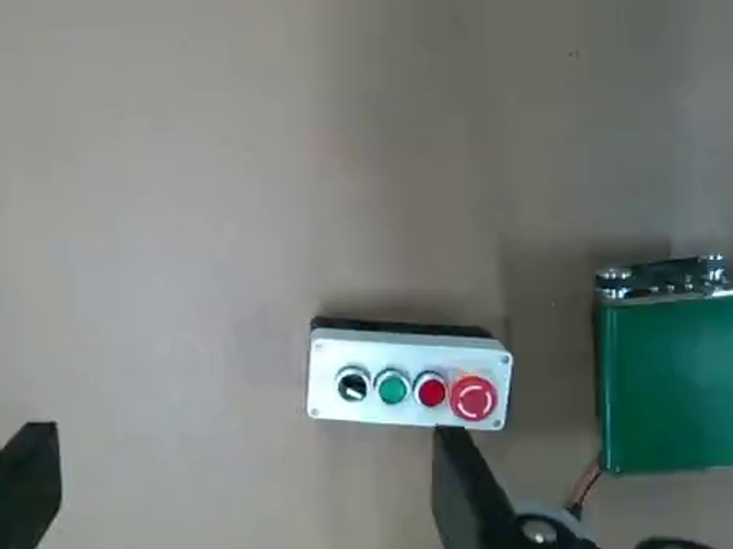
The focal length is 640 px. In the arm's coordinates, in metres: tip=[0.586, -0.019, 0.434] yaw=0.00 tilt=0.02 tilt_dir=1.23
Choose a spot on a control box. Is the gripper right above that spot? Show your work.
Control box: at (411, 386)
Going straight down, the gripper lands at: (279, 234)
Error right in the picture ≈ 0.111 m
Error up in the picture ≈ -0.121 m
Picture right, in the arm's axes = (cos(yaw), sin(yaw)) = (cos(0.00), sin(0.00)) = (1.000, 0.000)
Picture up, in the arm's axes = (-sin(yaw), cos(yaw)) = (0.000, 1.000)
Move = error right · picture right + error up · picture up = 0.111 · (1.000, 0.000) + (-0.121) · (0.000, 1.000) = (0.111, -0.121) m
New position = tip + move = (0.586, -0.019) + (0.111, -0.121) = (0.697, -0.140) m
Length of the move = √(0.111² + (-0.121)²) = 0.164 m
Lined up (within 0.02 m)? 0.164 ≥ 0.02, so no
